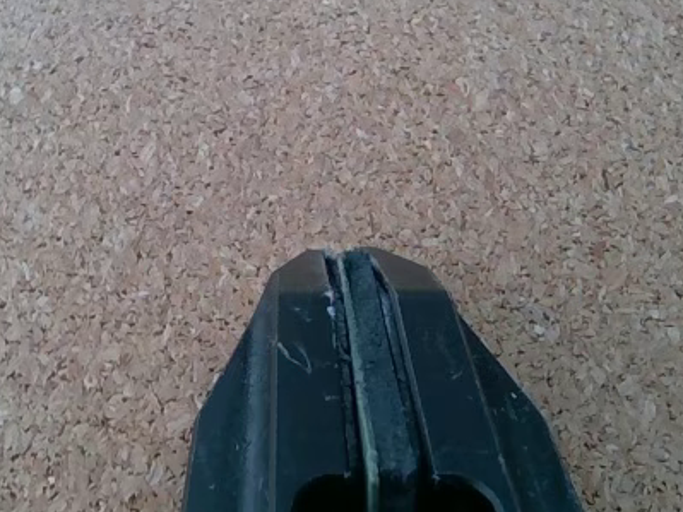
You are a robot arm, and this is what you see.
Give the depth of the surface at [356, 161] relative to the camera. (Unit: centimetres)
12.0 cm
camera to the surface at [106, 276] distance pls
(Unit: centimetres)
11.0 cm
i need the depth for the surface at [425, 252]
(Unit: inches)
4.4 in
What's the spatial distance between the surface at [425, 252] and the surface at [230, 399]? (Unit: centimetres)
4.8 cm
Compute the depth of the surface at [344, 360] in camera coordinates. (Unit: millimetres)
71 mm
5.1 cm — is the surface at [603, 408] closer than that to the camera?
No
